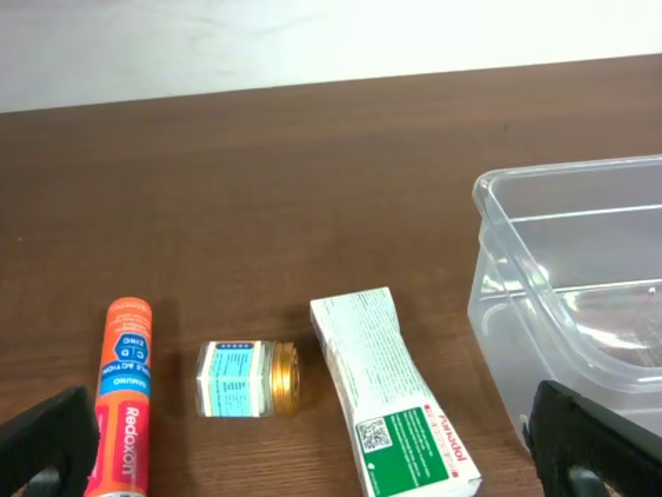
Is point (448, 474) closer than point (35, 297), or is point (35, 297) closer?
point (448, 474)

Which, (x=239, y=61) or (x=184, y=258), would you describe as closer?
(x=184, y=258)

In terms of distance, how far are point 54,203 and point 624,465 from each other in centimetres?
46.6

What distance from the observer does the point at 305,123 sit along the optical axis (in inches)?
20.17

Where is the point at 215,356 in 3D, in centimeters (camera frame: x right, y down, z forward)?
(-6.1, 5.7, 23.5)

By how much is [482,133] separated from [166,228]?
13.34 inches

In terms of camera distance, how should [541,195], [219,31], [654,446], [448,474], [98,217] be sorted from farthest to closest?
[219,31] → [98,217] → [541,195] → [448,474] → [654,446]

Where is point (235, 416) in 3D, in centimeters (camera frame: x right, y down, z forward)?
(-5.4, 9.5, 25.0)

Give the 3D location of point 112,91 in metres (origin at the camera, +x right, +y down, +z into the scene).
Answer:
(-0.287, -0.205, 0.576)

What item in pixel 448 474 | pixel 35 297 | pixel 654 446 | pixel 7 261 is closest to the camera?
pixel 654 446

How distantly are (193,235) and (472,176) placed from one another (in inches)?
10.23

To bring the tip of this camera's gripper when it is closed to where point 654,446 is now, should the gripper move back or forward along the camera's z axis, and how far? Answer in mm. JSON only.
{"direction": "back", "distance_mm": 28}

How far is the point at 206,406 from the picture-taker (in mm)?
230

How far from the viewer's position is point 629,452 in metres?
0.067

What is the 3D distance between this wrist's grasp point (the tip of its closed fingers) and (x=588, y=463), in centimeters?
5.1

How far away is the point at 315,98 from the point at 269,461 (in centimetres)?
44.5

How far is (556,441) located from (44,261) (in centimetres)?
38.3

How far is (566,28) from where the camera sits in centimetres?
60.2

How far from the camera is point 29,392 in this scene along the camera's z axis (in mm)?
265

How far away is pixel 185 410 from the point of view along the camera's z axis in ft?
0.838

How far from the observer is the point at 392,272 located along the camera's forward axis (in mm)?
333

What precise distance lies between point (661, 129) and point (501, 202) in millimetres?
341

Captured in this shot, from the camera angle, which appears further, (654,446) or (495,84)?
(495,84)

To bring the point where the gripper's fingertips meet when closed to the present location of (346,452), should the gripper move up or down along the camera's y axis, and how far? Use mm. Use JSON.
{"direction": "down", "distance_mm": 74}

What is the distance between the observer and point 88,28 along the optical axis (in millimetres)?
528

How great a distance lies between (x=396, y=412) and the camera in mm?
219

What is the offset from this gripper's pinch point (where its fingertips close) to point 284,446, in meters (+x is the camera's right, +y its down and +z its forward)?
(-0.021, 0.072, 0.144)
